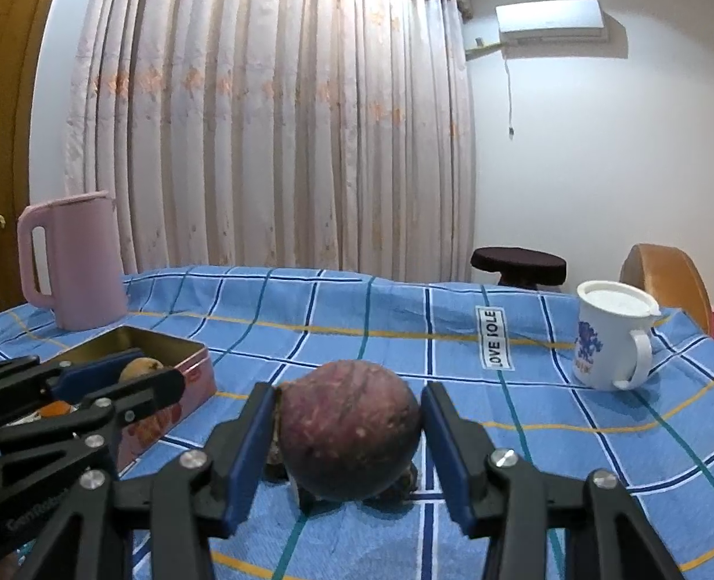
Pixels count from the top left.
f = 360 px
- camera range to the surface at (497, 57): 2138 mm
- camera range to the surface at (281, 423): 107 mm
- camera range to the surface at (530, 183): 2290 mm
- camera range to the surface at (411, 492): 201 mm
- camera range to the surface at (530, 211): 2344 mm
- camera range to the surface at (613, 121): 1736 mm
